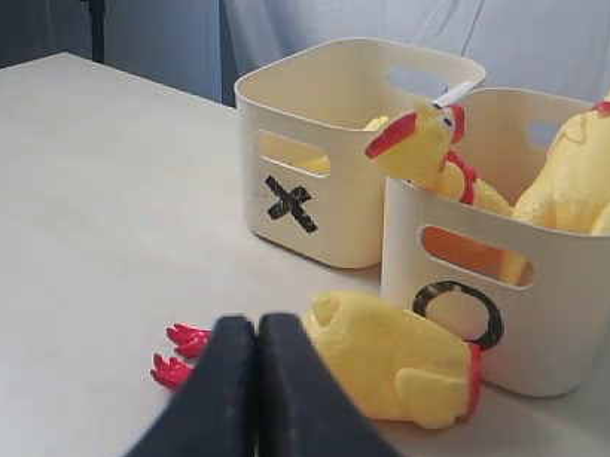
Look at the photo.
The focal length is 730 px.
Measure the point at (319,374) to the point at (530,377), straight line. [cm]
approximately 47.6cm

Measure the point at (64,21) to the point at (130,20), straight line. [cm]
approximately 25.1cm

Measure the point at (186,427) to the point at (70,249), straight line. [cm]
approximately 63.1cm

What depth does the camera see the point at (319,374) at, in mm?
approximately 97mm

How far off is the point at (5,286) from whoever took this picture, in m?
approximately 0.626m

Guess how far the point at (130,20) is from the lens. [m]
approximately 1.506m

